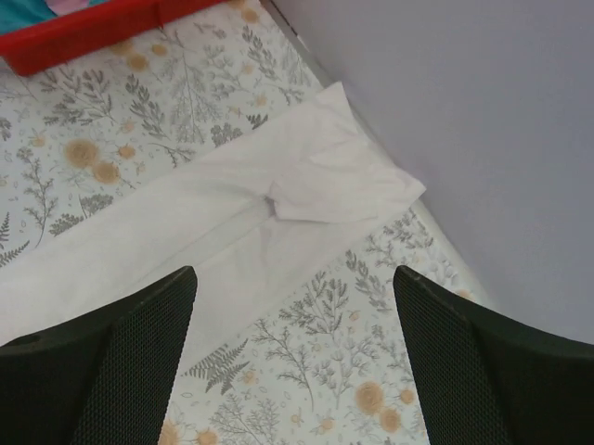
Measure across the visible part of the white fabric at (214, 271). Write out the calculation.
True size ≈ 22.4 cm
Edges: (161, 178), (246, 325)
Size in the image = √((246 - 161)² + (325 - 178)²) = 170 px
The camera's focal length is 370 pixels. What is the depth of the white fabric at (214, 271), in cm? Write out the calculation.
Distance from the camera = focal length × true size / size in the image = 370 × 22.4 / 170 = 48.8 cm
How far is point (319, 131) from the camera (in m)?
0.568
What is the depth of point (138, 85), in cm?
51.5
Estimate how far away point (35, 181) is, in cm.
44.8
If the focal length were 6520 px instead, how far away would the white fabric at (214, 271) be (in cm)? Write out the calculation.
Distance from the camera = focal length × true size / size in the image = 6520 × 22.4 / 170 = 859.1 cm
